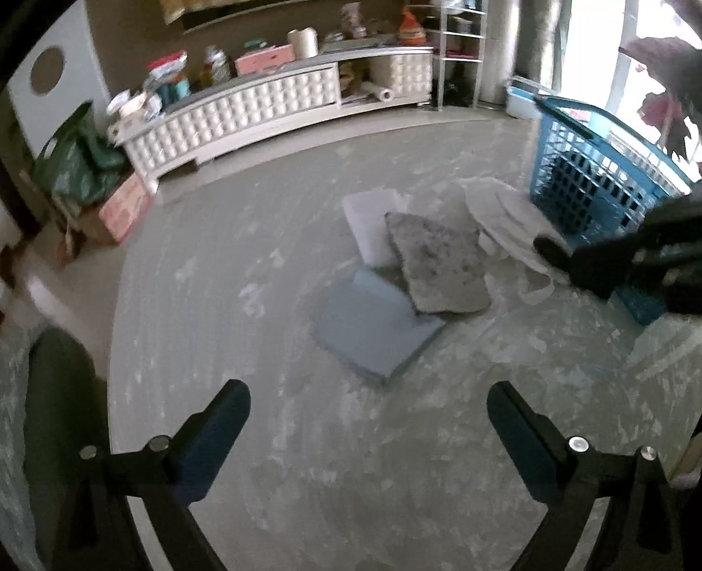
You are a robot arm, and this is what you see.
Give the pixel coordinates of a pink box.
(x=124, y=207)
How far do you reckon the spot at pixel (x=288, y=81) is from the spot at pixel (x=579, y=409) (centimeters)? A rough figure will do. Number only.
153
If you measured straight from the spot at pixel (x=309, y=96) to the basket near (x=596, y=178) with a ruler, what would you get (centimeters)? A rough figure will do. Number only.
142
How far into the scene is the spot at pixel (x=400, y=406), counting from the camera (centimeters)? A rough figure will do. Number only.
18
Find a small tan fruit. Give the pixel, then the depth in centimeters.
Can't see any small tan fruit
